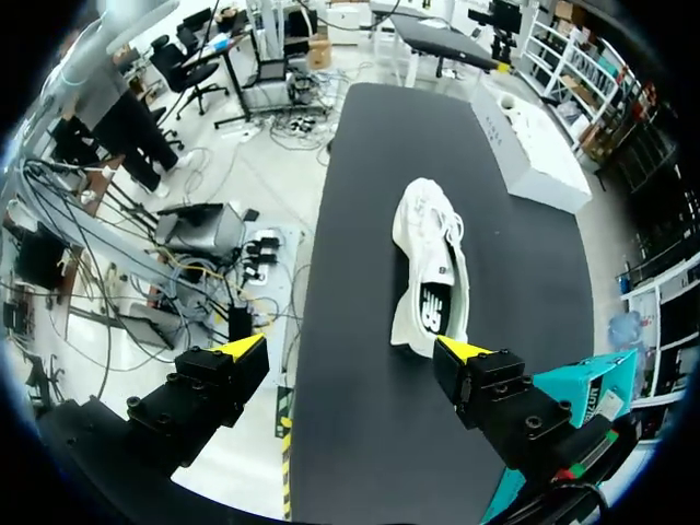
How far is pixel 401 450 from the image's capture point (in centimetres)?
26.7

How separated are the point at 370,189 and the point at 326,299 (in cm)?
21.8

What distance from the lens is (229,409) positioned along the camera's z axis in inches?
2.62

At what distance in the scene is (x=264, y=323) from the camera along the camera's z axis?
3.129 ft

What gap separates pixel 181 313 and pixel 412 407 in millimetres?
909

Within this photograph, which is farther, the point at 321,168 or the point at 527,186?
the point at 321,168

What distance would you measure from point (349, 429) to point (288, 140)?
1711 mm

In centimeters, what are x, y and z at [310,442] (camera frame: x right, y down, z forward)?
(-6.5, 28.5, 27.1)

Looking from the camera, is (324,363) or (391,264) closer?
(324,363)

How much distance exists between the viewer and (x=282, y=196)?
1317 millimetres

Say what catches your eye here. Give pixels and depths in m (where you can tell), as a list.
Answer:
- teal box (579, 382)
- sneaker (429, 268): 0.280 m

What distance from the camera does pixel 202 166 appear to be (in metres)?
1.428

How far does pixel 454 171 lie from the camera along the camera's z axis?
17.71 inches

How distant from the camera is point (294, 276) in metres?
1.051

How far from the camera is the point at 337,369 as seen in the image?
0.316 meters

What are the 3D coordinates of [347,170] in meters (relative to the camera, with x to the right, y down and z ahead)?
(-0.009, -0.177, 0.441)

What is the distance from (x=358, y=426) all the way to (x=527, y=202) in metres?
0.589

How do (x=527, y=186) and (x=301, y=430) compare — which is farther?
(x=527, y=186)
